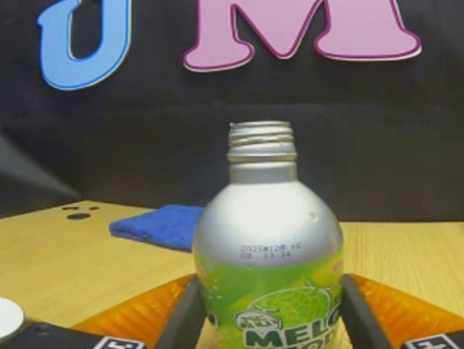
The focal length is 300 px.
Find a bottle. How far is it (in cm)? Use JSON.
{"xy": [266, 247], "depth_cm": 10.5}
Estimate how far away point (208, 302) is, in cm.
11.8
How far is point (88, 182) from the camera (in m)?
0.598
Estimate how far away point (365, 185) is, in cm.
46.9
